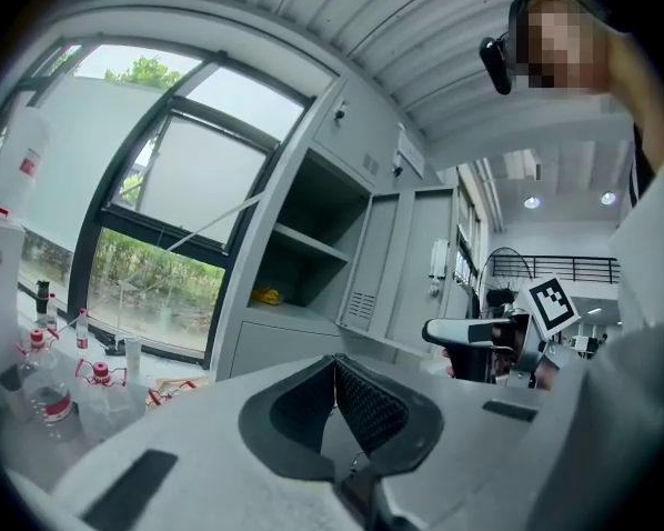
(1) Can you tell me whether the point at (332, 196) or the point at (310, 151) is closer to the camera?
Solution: The point at (310, 151).
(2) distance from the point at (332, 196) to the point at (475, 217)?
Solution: 598.7 cm.
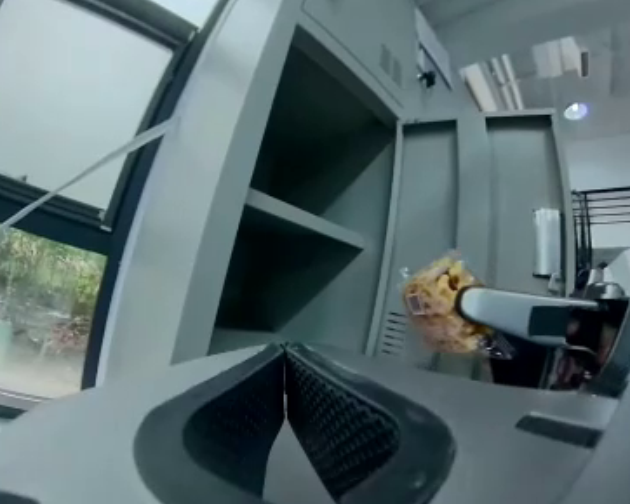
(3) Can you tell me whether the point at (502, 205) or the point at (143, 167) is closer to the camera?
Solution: The point at (502, 205).
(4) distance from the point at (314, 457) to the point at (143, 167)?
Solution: 87.2 cm.
